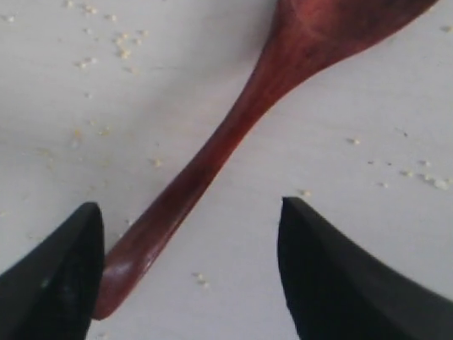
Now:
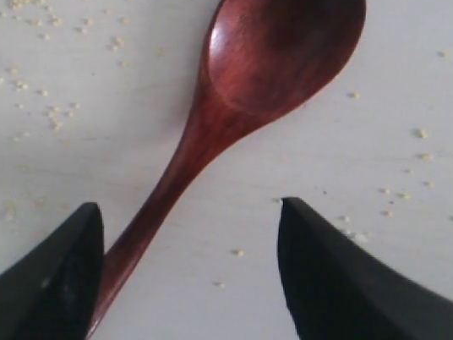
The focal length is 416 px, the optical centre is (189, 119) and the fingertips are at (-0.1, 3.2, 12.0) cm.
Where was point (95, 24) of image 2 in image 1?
out of view
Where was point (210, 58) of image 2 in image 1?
out of view
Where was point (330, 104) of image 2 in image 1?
[421, 38]
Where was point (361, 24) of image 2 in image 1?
out of view
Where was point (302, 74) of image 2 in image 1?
[395, 1]
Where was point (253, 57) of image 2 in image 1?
out of view
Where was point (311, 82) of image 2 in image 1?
[405, 11]
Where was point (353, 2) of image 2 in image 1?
out of view
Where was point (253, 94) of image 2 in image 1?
[337, 22]
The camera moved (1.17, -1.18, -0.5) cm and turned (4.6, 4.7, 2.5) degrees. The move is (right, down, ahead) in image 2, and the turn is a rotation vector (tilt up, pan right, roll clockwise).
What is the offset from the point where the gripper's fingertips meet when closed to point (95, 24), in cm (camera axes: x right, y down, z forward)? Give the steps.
In image 1: out of view, so can't triangulate
Depth by eye ≈ 13.7 cm
Right of the camera = (x - centre x) * depth / focal length = (95 - 189) * 13.7 / 416 = -3.1 cm
Down from the camera = (y - centre y) * depth / focal length = (24 - 119) * 13.7 / 416 = -3.1 cm
Offset = (right, down, depth) - fingertips = (-3.1, -3.1, 13.7) - (-0.1, 3.2, 12.0) = (-3.0, -6.3, 1.7) cm
Would closing now pinch that exact spot? no
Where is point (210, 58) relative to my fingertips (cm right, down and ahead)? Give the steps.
In image 1: out of view, so can't triangulate
Depth by eye ≈ 13.1 cm
Right of the camera = (x - centre x) * depth / focal length = (210 - 189) * 13.1 / 416 = 0.7 cm
Down from the camera = (y - centre y) * depth / focal length = (58 - 119) * 13.1 / 416 = -1.9 cm
Offset = (right, down, depth) - fingertips = (0.7, -1.9, 13.1) - (-0.1, 3.2, 12.0) = (0.8, -5.1, 1.1) cm
Would closing now pinch that exact spot? no
